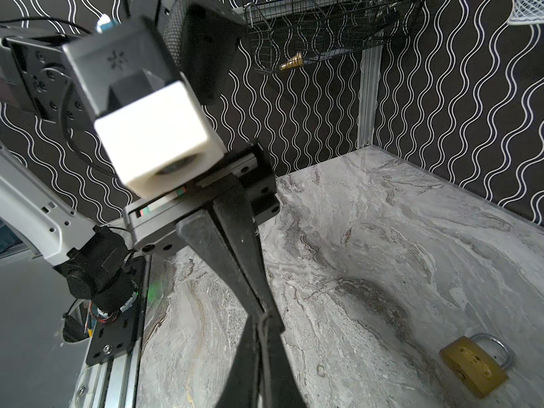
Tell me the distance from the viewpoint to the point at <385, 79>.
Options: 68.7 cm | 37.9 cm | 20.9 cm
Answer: 68.7 cm
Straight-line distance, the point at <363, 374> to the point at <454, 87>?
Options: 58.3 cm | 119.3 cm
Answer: 58.3 cm
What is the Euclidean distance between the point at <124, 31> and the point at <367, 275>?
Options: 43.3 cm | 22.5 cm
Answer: 43.3 cm
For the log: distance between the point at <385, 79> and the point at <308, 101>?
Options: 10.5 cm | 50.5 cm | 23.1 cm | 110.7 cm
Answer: 23.1 cm
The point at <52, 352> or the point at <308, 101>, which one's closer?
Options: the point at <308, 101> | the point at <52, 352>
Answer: the point at <52, 352>
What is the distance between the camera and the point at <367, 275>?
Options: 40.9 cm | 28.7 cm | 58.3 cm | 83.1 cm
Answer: 40.9 cm
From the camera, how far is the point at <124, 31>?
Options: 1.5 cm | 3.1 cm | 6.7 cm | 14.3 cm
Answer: 6.7 cm
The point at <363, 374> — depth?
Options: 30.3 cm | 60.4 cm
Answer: 30.3 cm
